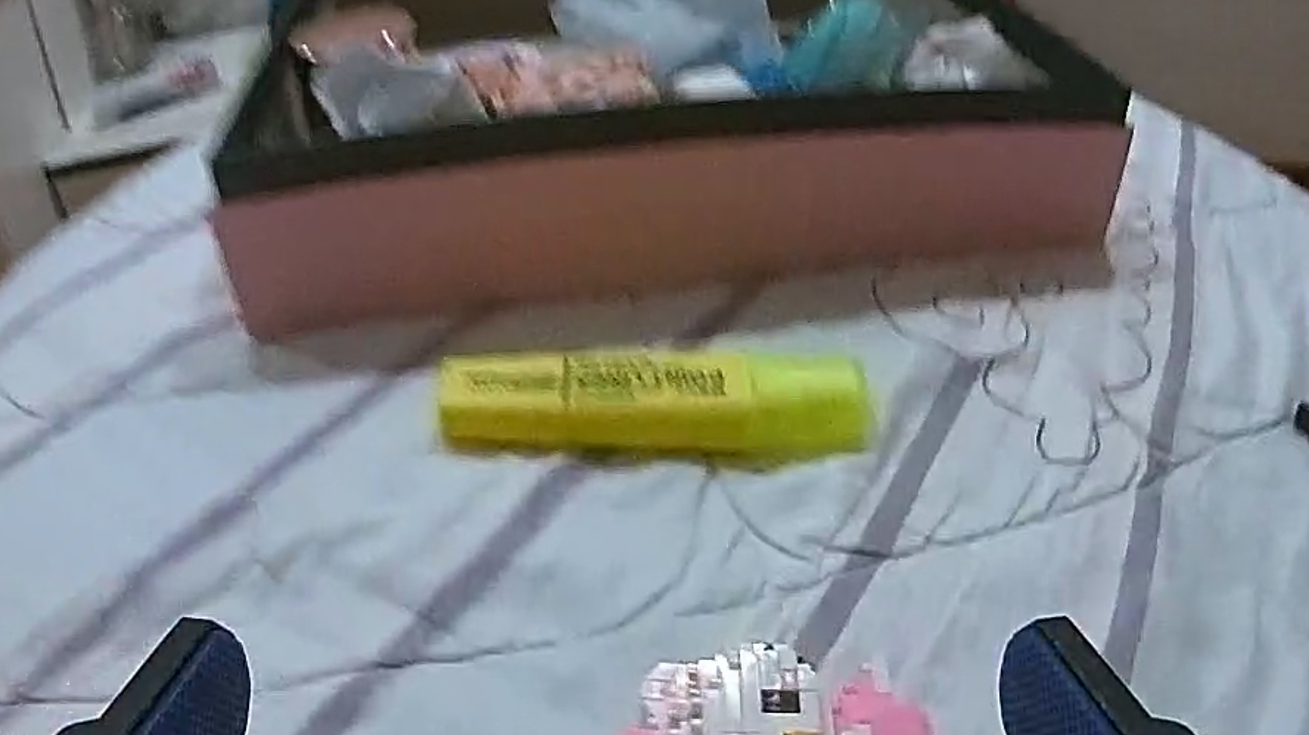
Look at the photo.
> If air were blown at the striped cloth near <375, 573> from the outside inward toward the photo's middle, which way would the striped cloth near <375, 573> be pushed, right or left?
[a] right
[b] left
[a] right
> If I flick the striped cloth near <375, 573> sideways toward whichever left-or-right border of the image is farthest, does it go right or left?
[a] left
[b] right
[b] right
